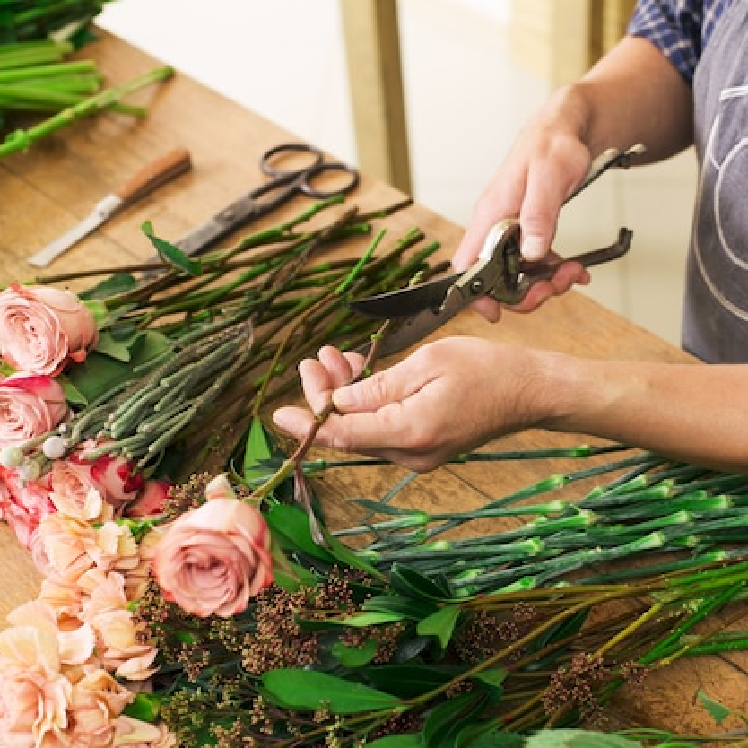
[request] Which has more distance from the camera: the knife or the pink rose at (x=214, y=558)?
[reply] knife
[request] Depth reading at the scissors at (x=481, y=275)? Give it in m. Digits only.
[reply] 1.22
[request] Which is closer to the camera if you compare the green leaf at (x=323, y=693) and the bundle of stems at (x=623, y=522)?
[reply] green leaf
